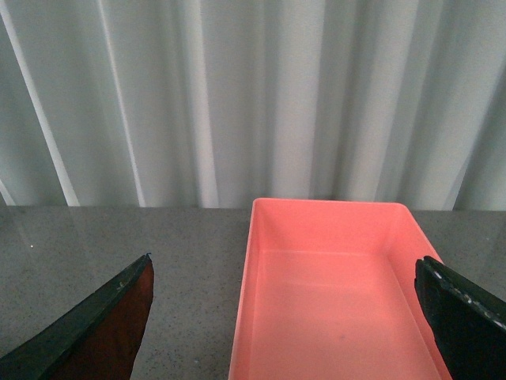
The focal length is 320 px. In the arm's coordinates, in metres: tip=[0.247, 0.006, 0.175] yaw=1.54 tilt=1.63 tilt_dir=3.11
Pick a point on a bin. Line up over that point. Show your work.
Bin: at (332, 301)
Going straight down, the gripper lands: below the picture
Offset right in the picture ≈ 0.100 m
Offset up in the picture ≈ 0.258 m
Picture right, in the arm's axes = (cos(yaw), sin(yaw)) = (cos(1.54), sin(1.54)) = (0.031, 1.000)
Picture up, in the arm's axes = (-sin(yaw), cos(yaw)) = (-1.000, 0.031)
Move = offset right * picture right + offset up * picture up = 0.100 * (0.031, 1.000) + 0.258 * (-1.000, 0.031) = (-0.255, 0.108) m
New position = tip + move = (0.247, 0.006) + (-0.255, 0.108) = (-0.008, 0.114) m
Length of the move = sqrt((-0.255)^2 + 0.108^2) = 0.277 m
Already lined up (within 0.02 m)? 0.277 >= 0.02, so no
